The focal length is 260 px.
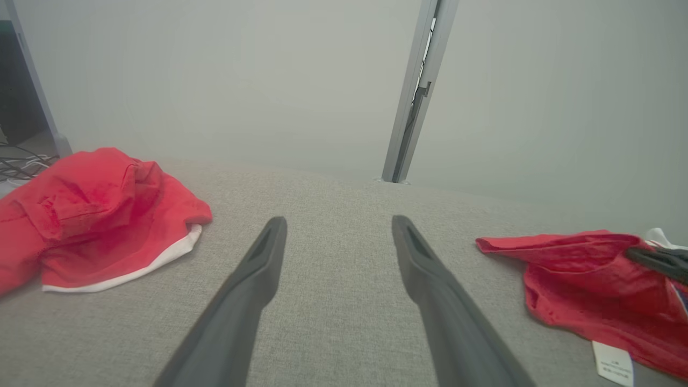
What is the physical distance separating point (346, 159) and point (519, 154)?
449mm

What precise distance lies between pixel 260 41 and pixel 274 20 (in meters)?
0.053

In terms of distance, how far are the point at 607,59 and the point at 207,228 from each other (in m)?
0.843

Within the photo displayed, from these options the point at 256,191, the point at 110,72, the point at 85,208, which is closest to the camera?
the point at 85,208

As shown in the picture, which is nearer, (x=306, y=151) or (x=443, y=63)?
(x=443, y=63)

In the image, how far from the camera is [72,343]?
16.0 centimetres

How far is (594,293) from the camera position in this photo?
0.739ft

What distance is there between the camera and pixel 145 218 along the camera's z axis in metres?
0.249

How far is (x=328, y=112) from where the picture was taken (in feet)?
2.132

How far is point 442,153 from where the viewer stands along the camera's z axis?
0.694 metres

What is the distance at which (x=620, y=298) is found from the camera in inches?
8.38

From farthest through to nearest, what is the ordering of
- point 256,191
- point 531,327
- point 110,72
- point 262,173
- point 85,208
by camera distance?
1. point 110,72
2. point 262,173
3. point 256,191
4. point 531,327
5. point 85,208

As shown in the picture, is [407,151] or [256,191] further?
[407,151]

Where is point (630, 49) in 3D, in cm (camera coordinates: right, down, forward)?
(62.2, -33.9, 52.8)

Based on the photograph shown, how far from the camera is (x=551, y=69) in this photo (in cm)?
56.9

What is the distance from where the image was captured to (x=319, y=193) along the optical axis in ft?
1.187

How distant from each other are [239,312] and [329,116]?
64.0 centimetres

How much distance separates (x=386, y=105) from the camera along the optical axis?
2.079 feet

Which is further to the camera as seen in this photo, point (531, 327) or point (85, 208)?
point (531, 327)

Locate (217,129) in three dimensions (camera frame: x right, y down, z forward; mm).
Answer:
(-333, -199, 687)

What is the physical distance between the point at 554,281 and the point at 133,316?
1.162ft

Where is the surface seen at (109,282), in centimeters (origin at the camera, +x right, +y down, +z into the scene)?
(-18.0, 5.9, 19.5)

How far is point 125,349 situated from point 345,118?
0.599m
